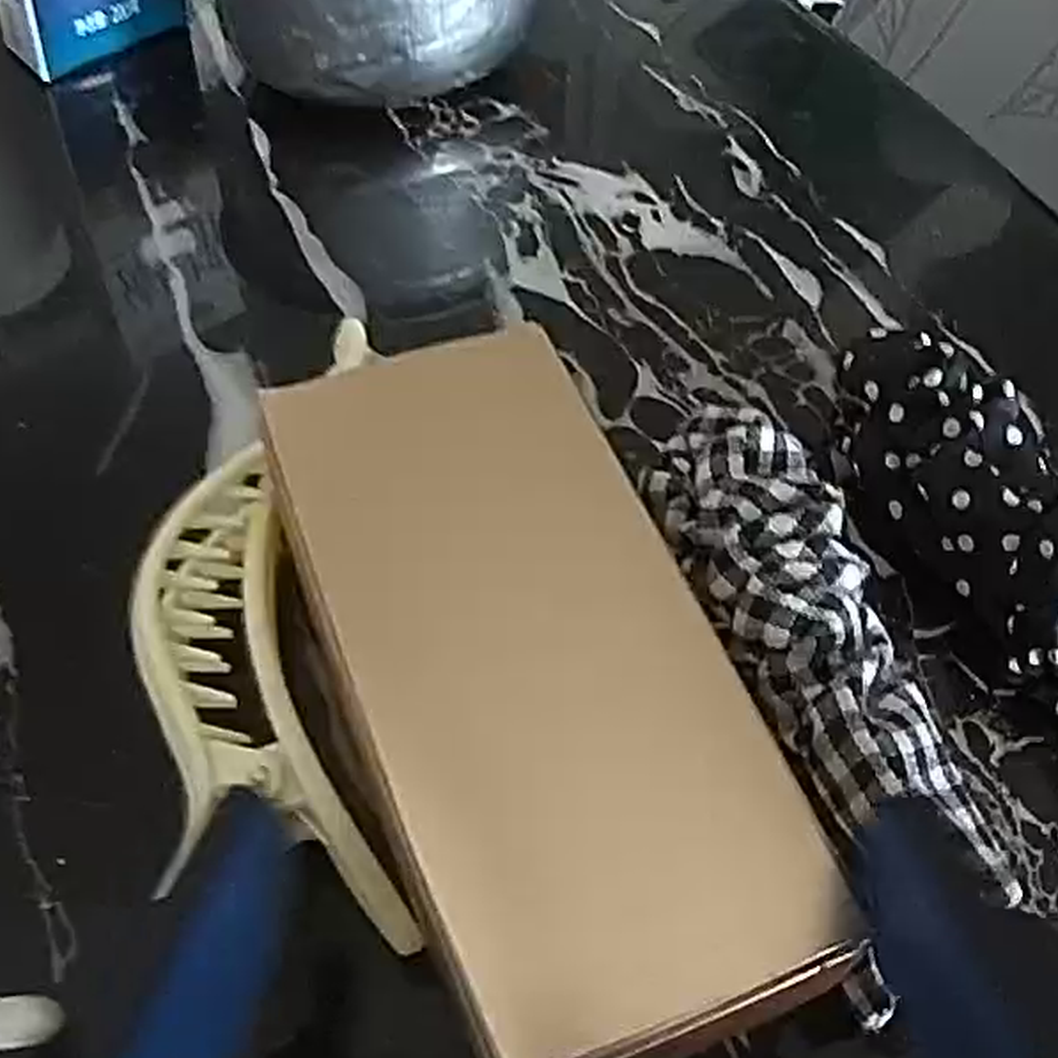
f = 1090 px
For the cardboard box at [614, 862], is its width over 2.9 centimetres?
yep
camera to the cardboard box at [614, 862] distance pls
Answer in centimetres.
11.4 centimetres
